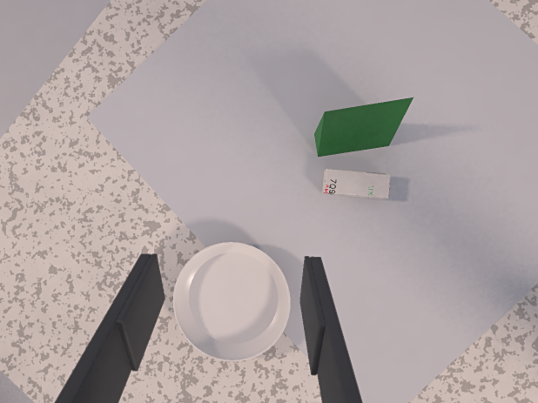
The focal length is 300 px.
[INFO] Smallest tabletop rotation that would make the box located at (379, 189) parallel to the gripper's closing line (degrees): 5
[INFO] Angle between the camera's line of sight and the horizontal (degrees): 86
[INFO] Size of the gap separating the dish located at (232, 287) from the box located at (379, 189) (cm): 6.9
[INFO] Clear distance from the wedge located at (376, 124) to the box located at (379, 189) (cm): 1.3
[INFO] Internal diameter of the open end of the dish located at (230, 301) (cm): 9.3
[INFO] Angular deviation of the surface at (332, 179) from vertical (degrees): 90
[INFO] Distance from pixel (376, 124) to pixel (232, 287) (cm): 17.4
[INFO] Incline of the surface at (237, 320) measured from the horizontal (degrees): 0
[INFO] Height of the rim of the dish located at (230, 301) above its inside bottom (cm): 1.2
